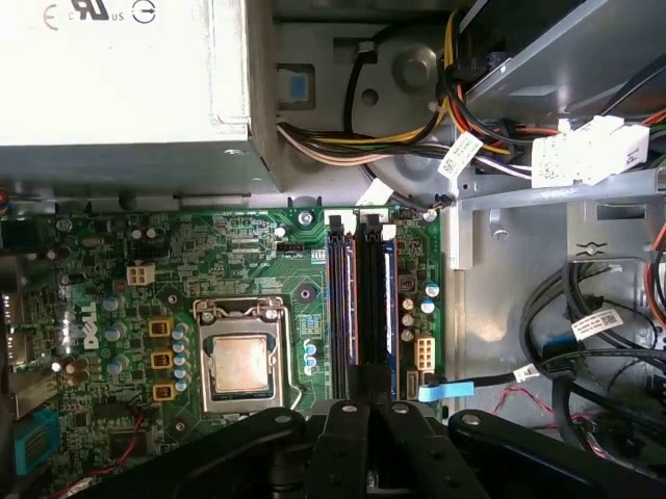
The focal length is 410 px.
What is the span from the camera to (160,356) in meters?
0.23

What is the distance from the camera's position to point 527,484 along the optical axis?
0.09 metres

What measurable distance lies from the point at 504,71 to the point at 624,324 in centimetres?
20.5

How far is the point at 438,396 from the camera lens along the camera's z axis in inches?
8.99

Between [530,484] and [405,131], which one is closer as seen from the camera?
[530,484]

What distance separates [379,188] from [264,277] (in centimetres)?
8.4

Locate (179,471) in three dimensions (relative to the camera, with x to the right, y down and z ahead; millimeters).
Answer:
(-31, 43, 81)

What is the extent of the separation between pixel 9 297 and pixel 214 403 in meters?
0.13

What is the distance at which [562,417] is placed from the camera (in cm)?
22.0

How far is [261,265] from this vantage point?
0.23 m

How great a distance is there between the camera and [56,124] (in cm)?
8.8

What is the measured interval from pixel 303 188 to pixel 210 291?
80 mm

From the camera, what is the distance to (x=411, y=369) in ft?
0.79

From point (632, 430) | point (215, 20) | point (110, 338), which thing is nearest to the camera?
point (215, 20)

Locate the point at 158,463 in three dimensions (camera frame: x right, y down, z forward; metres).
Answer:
(-0.036, 0.043, 0.084)

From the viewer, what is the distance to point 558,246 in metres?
0.27

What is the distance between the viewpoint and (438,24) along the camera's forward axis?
0.24 metres

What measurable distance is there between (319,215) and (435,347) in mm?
105

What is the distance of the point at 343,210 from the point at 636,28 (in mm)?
145

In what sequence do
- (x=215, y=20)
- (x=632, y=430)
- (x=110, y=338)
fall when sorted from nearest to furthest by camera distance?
(x=215, y=20) → (x=110, y=338) → (x=632, y=430)

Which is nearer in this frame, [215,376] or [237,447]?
[237,447]

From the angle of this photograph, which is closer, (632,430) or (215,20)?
(215,20)

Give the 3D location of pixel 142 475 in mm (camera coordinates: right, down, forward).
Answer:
(-37, 43, 79)
